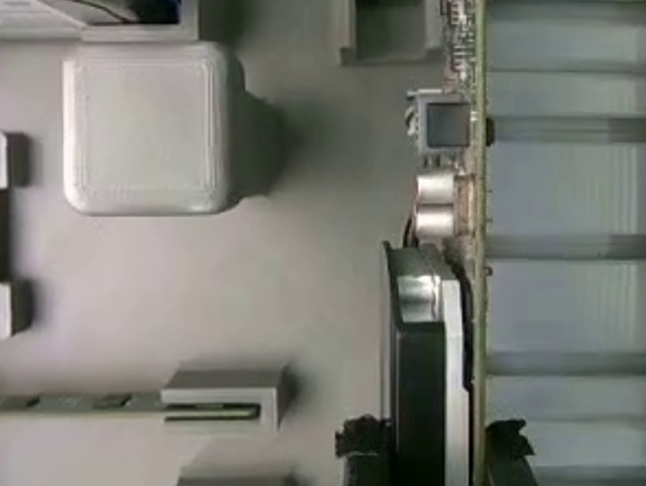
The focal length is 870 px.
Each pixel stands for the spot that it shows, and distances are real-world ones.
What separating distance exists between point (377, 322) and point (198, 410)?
0.213 feet

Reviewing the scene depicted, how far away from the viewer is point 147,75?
0.144m

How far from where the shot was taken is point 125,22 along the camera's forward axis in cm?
24.6

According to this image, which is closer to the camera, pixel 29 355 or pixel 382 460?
pixel 382 460

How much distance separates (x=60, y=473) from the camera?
0.987 ft

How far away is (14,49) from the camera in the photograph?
0.941 ft

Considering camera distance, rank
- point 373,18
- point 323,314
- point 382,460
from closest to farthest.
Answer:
point 382,460, point 373,18, point 323,314

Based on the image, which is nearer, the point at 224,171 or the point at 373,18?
the point at 224,171

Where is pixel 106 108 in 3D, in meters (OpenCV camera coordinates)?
(-0.036, -0.023, 0.145)

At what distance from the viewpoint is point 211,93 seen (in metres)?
0.144

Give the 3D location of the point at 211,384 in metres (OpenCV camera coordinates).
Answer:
(-0.035, 0.044, 0.278)

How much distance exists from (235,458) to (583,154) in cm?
15.6

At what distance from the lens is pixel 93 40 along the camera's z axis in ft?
0.823

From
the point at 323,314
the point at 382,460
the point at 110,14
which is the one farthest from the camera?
the point at 323,314

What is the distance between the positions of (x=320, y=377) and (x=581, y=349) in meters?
0.090

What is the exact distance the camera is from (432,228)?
0.155 m

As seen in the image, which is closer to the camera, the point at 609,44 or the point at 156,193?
the point at 156,193

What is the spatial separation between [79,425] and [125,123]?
0.180 metres

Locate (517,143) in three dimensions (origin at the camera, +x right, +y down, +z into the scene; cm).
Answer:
(6.6, -3.4, 28.8)

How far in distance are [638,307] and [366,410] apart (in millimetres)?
99

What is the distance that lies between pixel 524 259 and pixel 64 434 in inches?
6.53

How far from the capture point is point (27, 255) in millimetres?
294

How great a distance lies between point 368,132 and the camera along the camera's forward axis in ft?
0.934
